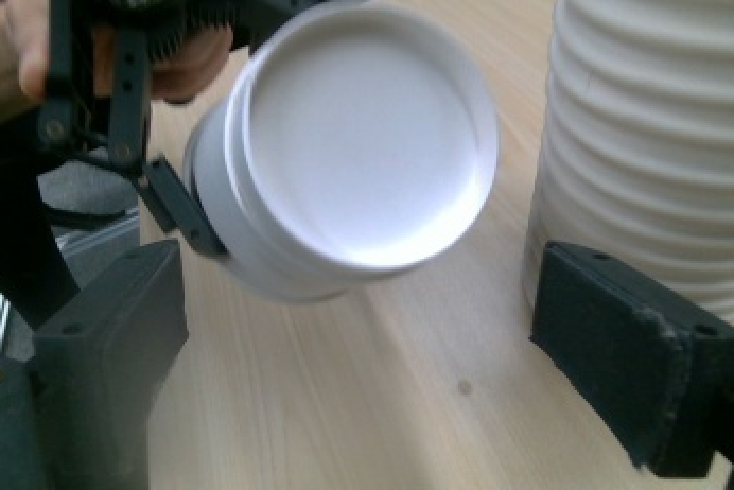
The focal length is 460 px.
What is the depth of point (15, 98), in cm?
29.7
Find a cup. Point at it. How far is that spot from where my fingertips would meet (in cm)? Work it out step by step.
Where the fingertips would meet: at (353, 261), depth ≈ 11.2 cm
Cup: at (342, 153), depth ≈ 10.5 cm
Ahead = object depth − fingertip depth = 10.5 − 11.2 = -0.7 cm
Right of the fingertips ≈ -0.3 cm
Down from the fingertips ≈ -2.5 cm
Distance = √(ahead² + right² + down²) = √((-0.7)² + (-0.3)² + (-2.5)²) = 2.6 cm
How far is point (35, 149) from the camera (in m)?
0.344
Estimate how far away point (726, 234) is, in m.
0.130
